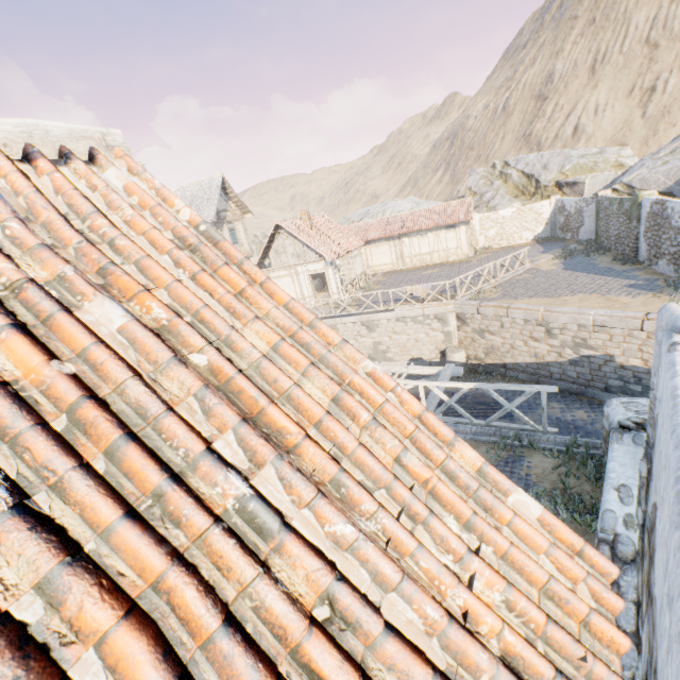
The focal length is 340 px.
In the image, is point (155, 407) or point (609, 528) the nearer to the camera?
point (155, 407)

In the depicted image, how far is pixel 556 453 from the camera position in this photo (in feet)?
21.3

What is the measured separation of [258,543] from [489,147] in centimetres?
7176

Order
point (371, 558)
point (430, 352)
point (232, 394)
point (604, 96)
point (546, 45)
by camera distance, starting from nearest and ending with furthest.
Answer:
1. point (371, 558)
2. point (232, 394)
3. point (430, 352)
4. point (604, 96)
5. point (546, 45)

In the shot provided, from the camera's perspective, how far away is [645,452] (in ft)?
16.4

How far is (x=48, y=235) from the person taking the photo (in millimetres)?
1746

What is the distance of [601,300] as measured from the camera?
13.3 metres

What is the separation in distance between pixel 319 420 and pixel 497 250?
101 ft

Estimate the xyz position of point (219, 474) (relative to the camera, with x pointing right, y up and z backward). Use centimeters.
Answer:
(-45, -50, -127)

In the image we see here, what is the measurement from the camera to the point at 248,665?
95 cm

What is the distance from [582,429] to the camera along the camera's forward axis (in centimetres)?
1162

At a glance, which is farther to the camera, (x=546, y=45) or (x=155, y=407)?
(x=546, y=45)

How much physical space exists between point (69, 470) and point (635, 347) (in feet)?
49.2

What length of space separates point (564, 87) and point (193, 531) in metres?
71.2

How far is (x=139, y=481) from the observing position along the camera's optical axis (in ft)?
3.83

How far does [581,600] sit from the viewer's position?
1613mm

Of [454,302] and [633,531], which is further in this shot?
[454,302]

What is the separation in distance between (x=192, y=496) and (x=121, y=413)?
44cm

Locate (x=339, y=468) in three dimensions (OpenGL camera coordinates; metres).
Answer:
(0.00, -0.58, -1.54)

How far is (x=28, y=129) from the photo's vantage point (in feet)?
6.86

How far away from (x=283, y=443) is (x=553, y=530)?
1.60 metres

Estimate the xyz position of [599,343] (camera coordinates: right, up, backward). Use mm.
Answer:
(9402, -135, -12305)

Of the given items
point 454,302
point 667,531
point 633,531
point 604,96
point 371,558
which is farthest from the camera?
point 604,96
